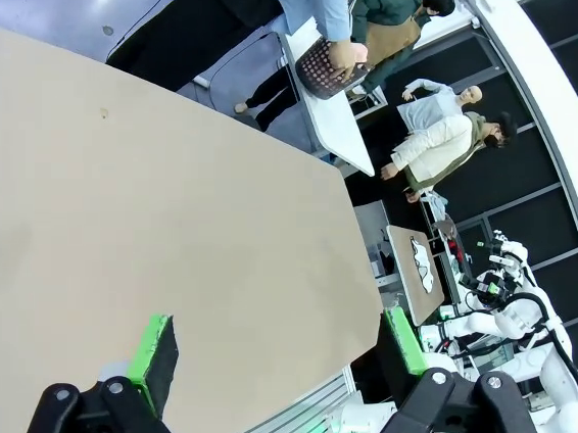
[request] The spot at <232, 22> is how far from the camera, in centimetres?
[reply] 96.2 cm.
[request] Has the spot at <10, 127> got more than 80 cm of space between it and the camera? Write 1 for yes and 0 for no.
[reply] 0
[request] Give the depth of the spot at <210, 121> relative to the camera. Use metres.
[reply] Estimated at 0.712 m.
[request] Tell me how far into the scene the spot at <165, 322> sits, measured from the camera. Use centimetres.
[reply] The spot at <165, 322> sits about 13.0 cm away.
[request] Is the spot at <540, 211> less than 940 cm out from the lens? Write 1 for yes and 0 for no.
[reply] 1
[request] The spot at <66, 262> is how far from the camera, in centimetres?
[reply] The spot at <66, 262> sits about 36.6 cm away.
